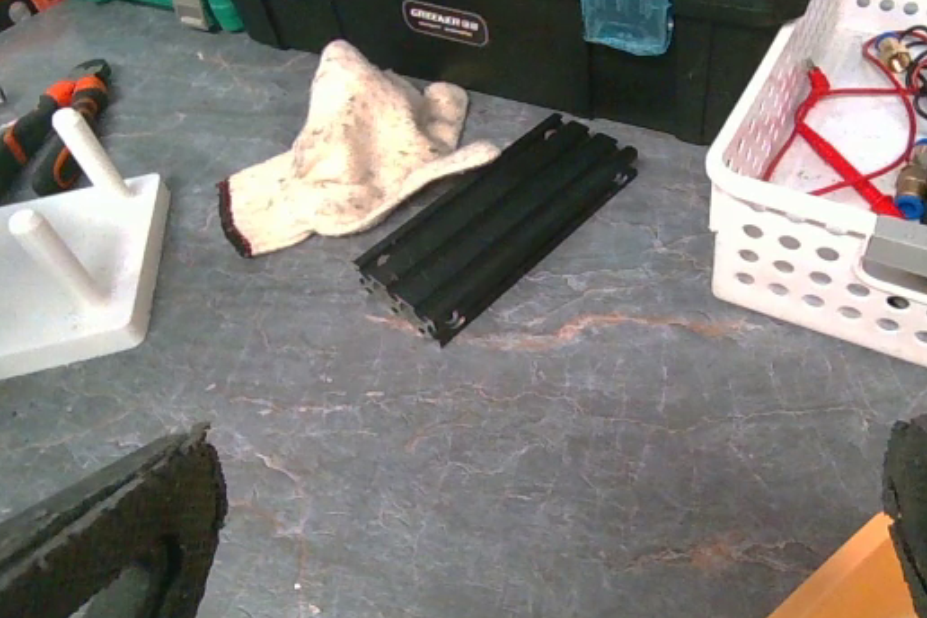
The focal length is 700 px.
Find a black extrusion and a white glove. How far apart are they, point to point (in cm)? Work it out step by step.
Black extrusion: pixel (496, 225), depth ≈ 33.9 cm
White glove: pixel (344, 144), depth ≈ 37.2 cm
Offset in the image plane ≈ 9.3 cm
Depth offset = 37.2 - 33.9 = 3.3 cm
Straight-line distance = √(offset in the image plane² + depth offset²) = √(9.3² + 3.3²) = 9.9 cm
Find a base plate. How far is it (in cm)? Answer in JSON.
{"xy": [38, 297], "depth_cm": 34.0}
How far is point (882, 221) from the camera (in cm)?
23.6
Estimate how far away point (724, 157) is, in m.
0.27
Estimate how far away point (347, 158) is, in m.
0.37
